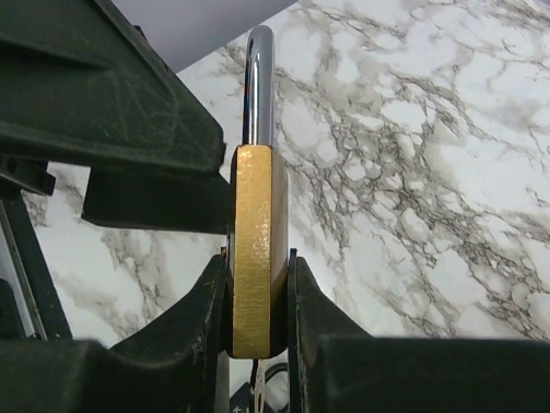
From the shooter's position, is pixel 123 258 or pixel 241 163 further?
pixel 123 258

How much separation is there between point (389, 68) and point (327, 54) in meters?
0.09

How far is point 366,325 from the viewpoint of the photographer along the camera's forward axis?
409 millimetres

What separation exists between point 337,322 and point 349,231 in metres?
0.38

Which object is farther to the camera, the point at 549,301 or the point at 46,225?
the point at 46,225

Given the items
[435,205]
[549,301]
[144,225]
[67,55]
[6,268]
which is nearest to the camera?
[67,55]

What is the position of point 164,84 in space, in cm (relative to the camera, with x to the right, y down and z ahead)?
(-2.6, -2.9, 10.3)

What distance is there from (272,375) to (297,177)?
0.22m

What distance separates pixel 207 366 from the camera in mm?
74

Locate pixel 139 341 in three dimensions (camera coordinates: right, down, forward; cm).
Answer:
(-2.5, 2.5, 7.8)

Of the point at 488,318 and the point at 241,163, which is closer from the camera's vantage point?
the point at 241,163

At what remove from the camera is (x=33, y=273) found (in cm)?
51.2

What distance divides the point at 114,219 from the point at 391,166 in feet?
1.18

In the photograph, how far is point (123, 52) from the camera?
0.10 meters

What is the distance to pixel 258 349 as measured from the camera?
0.10 meters

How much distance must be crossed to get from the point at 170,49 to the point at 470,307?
20.26 inches

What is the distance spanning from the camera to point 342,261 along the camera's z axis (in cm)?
44.3

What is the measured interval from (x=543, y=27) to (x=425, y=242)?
0.34 metres

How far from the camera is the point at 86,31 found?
10.3 cm

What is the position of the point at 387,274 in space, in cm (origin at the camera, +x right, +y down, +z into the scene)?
(11.3, 6.8, 42.8)

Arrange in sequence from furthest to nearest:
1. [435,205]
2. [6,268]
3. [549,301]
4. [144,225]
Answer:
[6,268]
[435,205]
[549,301]
[144,225]

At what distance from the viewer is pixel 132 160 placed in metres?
0.10

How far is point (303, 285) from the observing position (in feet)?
0.37
